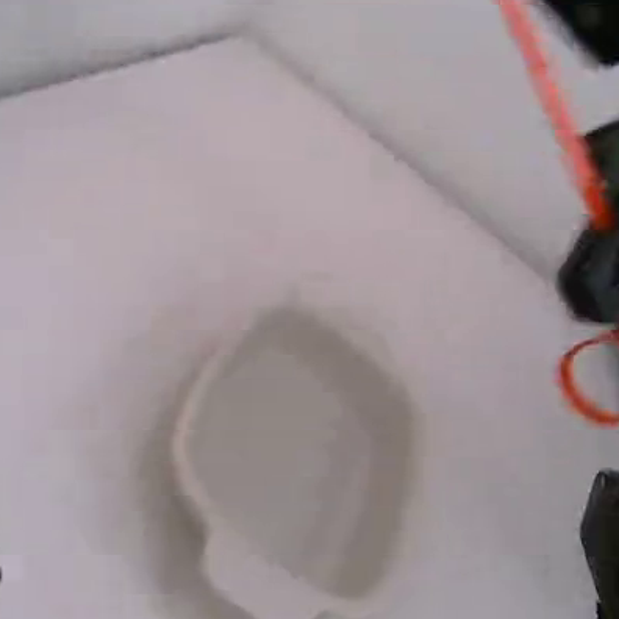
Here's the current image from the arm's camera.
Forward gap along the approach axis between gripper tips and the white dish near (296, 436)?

24.0 centimeters ahead.

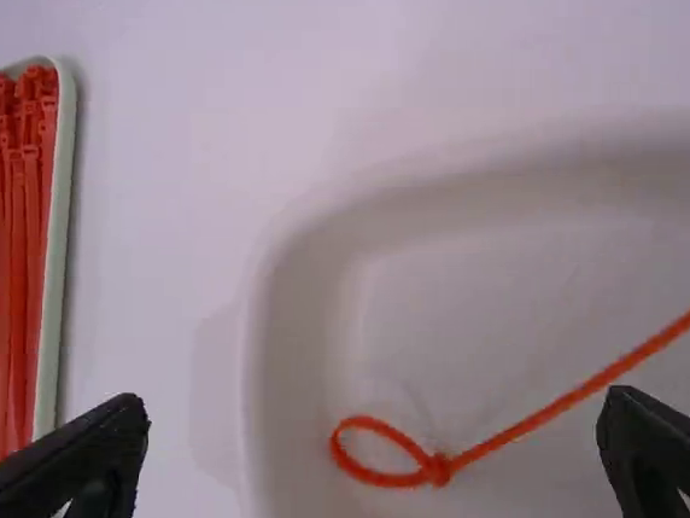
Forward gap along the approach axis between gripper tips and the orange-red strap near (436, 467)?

4.8 centimeters ahead.

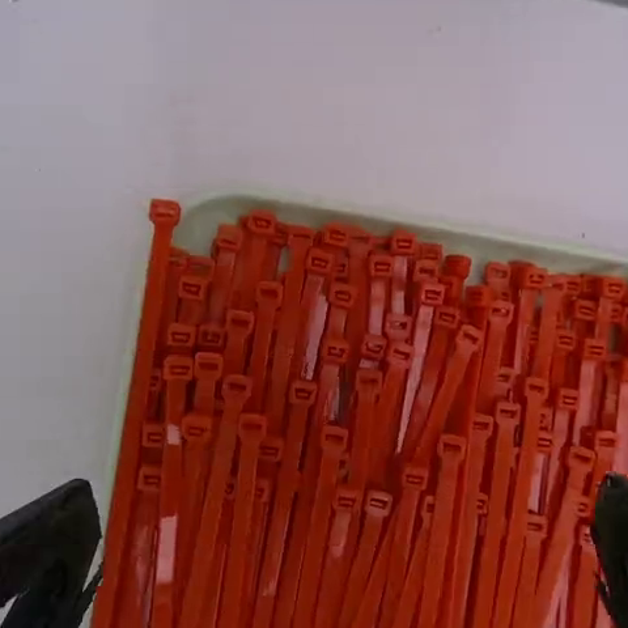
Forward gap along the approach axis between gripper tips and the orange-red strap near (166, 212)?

10.1 centimeters ahead.

